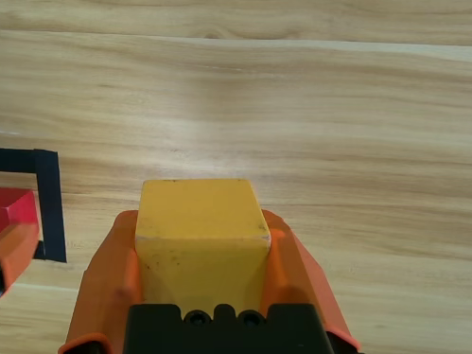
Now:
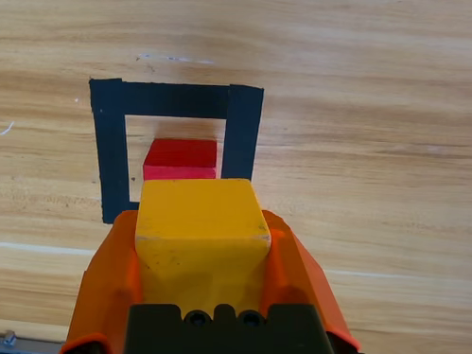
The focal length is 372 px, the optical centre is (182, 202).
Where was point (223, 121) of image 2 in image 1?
[34, 175]
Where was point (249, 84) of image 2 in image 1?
[47, 149]
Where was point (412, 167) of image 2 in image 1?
hidden
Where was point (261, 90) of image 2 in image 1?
[55, 153]
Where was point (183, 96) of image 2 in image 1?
[3, 156]
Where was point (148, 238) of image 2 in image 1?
moved
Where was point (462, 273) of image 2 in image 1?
hidden
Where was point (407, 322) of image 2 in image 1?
hidden
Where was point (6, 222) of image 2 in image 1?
out of view
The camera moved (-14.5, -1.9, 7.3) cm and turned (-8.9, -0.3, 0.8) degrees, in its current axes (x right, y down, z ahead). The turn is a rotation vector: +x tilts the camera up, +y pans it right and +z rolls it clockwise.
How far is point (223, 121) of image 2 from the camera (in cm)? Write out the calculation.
Same point in image 1: (34, 175)
Lens distortion: small
Without the rotation = (34, 175) rotated by (8.9, 0.3, -0.8) degrees = (32, 118)
Disparity in x = 32 − 223 = -191 px
Pixels from centre = 32 − 182 = -150 px
Depth = (focal length × move right − pixels from centre × move ahead) / disparity = (372 × (-14.5) − (-150) × 7.3) / (-191) = (-5394 − (-1095)) / (-191) = -4299 / (-191) = 22.5 cm
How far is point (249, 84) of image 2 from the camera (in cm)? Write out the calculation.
Same point in image 1: (47, 149)
Lens distortion: small
Without the rotation = (47, 149) rotated by (8.9, 0.3, -0.8) degrees = (43, 90)
Disparity in x = 43 − 249 = -206 px
Pixels from centre = 43 − 182 = -139 px
Depth = (focal length × move right − pixels from centre × move ahead) / disparity = (372 × (-14.5) − (-139) × 7.3) / (-206) = (-5394 − (-1014.7)) / (-206) = -4379.3 / (-206) = 21.3 cm
